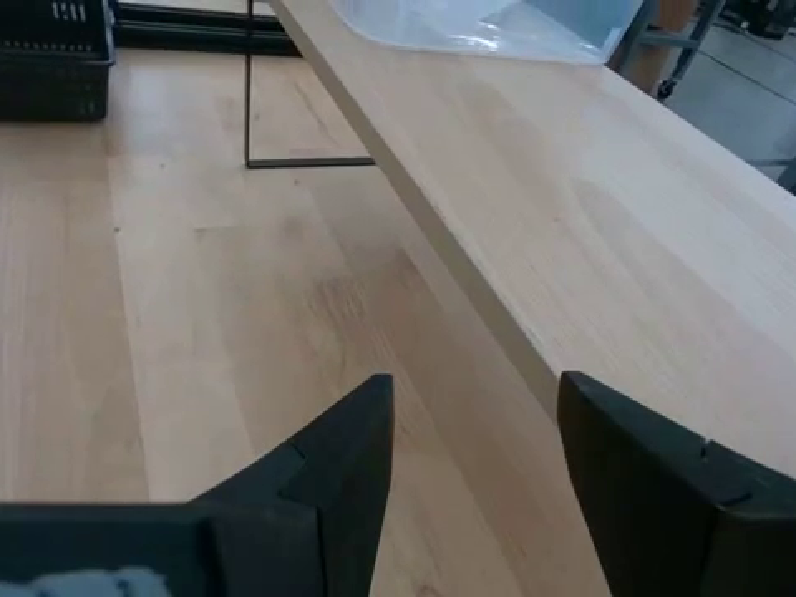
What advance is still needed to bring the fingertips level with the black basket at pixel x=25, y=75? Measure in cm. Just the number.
30.8
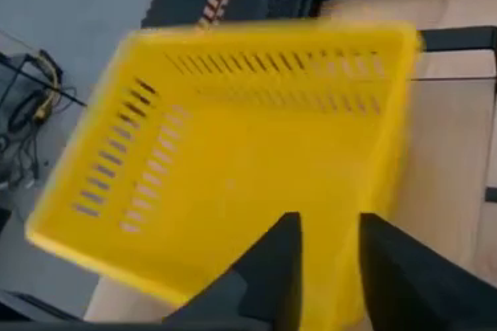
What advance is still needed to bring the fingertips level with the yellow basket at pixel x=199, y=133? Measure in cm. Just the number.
14.7
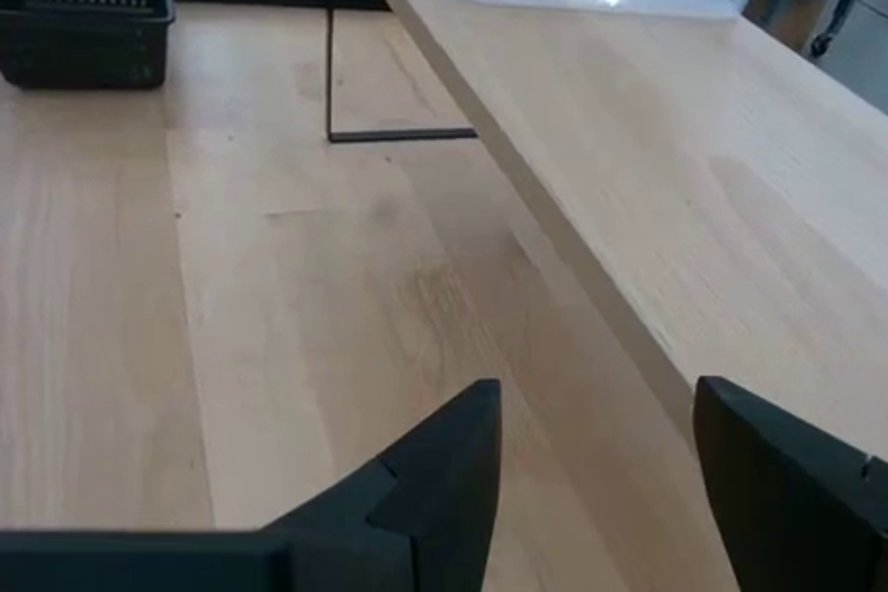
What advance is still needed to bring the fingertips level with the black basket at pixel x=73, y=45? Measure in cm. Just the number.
31.2
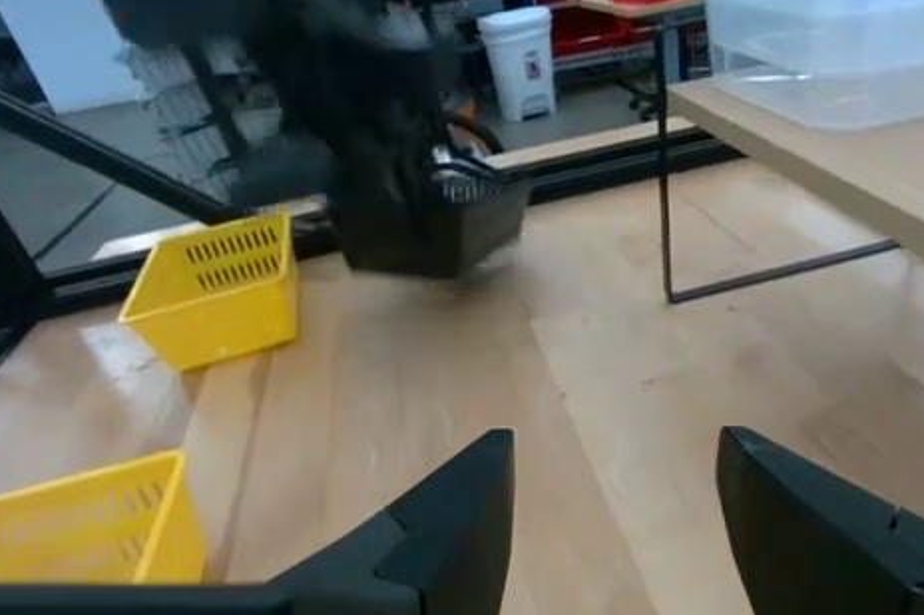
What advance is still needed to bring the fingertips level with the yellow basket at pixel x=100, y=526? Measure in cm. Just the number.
15.6
